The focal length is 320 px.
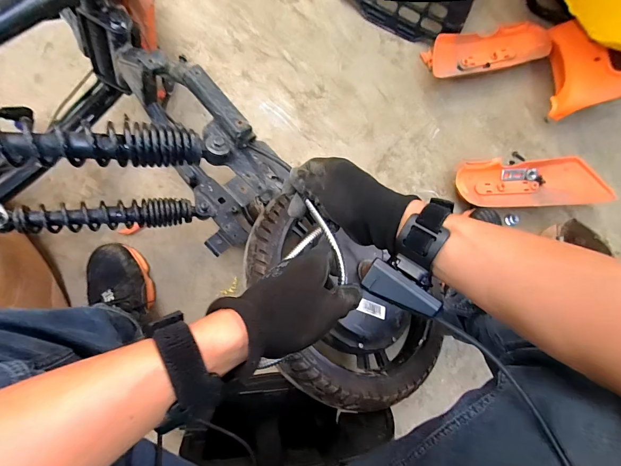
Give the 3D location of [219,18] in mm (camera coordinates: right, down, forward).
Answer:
(-200, -471, 711)

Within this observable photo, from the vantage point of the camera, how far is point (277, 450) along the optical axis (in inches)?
16.04

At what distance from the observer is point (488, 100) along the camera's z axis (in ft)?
2.506

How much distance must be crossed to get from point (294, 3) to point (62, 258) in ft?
2.378

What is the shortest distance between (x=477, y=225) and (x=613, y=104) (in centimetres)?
93.4

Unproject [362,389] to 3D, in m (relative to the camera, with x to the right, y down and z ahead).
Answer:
(0.074, 0.221, 0.456)

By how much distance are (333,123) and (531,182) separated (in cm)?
48.2

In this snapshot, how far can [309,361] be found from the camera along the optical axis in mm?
435

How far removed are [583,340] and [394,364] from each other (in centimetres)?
34.9

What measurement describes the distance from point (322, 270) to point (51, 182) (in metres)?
0.627

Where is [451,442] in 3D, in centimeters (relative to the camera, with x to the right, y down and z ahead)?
(12.3, 18.3, 28.2)

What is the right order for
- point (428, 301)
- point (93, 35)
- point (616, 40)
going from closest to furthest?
point (428, 301)
point (93, 35)
point (616, 40)

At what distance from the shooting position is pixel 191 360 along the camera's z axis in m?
0.198

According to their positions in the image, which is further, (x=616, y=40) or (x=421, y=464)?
(x=616, y=40)

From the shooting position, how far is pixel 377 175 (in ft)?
2.335

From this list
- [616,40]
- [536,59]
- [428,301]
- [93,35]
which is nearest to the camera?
[428,301]

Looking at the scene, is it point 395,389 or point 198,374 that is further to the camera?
point 395,389

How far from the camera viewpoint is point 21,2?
0.350 m

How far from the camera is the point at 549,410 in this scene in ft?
0.801

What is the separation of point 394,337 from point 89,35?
0.651 metres

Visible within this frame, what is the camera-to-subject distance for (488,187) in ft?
2.419

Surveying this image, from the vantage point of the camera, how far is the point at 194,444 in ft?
1.441

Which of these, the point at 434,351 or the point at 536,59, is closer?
the point at 434,351
